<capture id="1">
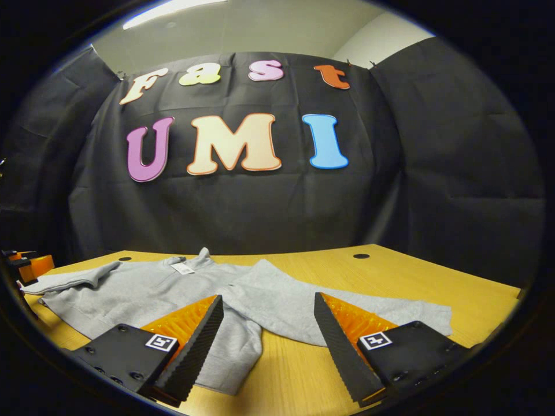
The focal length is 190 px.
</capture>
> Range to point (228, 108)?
70.8 cm
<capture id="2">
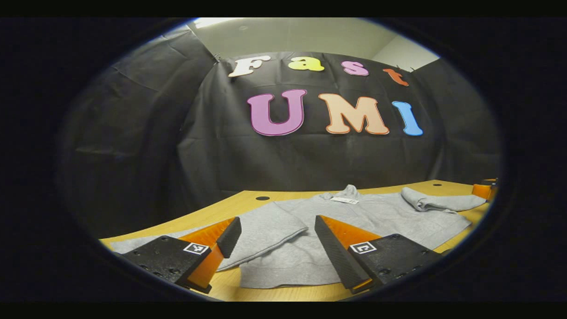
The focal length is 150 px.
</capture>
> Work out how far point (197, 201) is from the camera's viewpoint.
71.1 cm
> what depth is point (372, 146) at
66.3 cm
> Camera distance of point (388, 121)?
65.1 cm
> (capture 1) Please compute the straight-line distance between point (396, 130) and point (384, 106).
18.6 cm
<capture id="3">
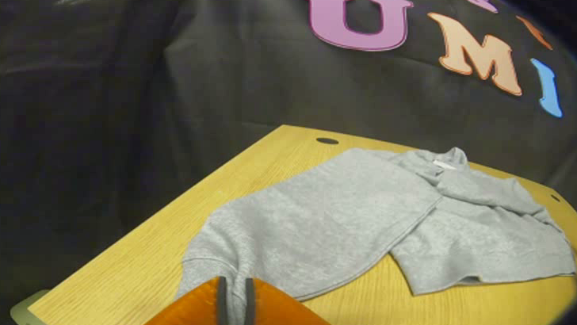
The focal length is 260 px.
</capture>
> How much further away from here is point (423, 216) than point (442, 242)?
4.2 cm
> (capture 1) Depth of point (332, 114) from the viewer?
76.5 cm
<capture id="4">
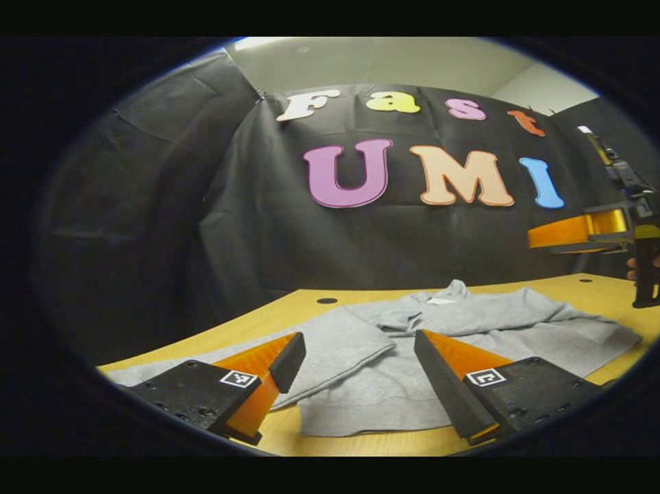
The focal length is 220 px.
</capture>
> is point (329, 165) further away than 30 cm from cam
yes
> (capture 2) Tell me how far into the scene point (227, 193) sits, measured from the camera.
73.9 cm
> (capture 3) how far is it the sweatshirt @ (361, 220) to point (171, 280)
20.4 cm
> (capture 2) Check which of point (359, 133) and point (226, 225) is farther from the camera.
point (359, 133)
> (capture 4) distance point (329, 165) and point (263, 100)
59.7 cm
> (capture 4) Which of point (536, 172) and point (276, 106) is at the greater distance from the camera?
point (276, 106)
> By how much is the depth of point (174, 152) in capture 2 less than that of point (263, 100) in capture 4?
14.9 cm
